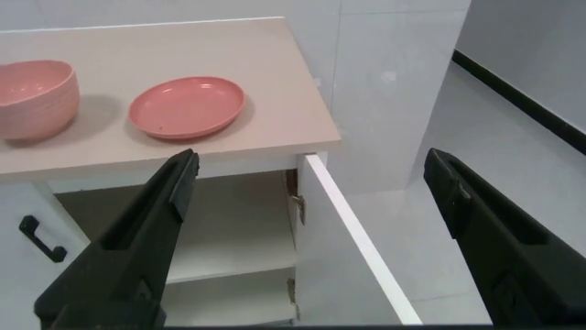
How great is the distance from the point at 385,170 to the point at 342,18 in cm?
71.1

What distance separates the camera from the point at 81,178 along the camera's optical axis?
1.348ft

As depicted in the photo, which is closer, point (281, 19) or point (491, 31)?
point (281, 19)

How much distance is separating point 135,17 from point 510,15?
6.258 feet

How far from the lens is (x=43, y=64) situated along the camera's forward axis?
0.455 meters

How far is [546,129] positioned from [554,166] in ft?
0.952

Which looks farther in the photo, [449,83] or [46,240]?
[449,83]

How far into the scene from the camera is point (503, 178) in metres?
1.371

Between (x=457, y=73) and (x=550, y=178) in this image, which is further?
(x=457, y=73)

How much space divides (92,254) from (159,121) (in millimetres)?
404

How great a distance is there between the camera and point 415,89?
1095 millimetres

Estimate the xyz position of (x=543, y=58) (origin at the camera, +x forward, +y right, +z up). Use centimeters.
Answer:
(152.4, 130.5, 56.5)

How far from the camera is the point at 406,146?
51.19 inches

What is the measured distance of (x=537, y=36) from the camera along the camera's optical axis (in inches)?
60.07

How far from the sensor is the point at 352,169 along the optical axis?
1348 mm

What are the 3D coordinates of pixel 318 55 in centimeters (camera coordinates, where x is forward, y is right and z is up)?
(95.8, 8.7, 35.9)

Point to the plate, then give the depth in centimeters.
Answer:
(188, 104), 48.2 centimeters

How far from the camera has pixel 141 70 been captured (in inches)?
22.97

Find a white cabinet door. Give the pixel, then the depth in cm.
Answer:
[352, 247], 32.9 cm
